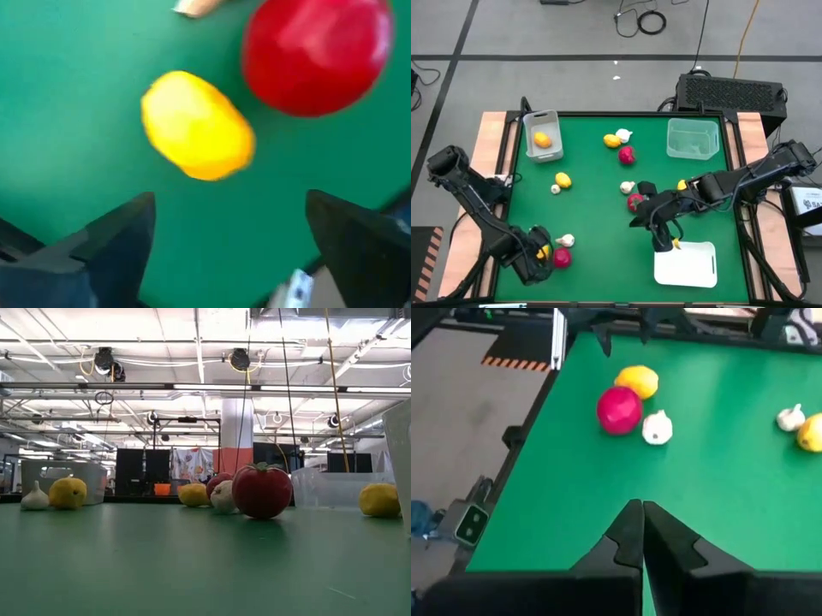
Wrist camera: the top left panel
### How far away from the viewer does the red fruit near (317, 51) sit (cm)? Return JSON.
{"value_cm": 11.9}

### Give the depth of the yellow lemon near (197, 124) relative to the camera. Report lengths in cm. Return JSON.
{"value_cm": 14.6}

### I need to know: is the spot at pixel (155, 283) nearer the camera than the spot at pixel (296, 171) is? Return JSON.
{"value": false}

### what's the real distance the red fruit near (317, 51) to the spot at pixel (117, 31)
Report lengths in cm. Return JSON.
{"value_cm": 11.6}

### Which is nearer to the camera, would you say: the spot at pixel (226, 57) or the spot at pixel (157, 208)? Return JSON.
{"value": "spot at pixel (226, 57)"}

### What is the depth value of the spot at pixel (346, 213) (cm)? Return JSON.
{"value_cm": 8.1}

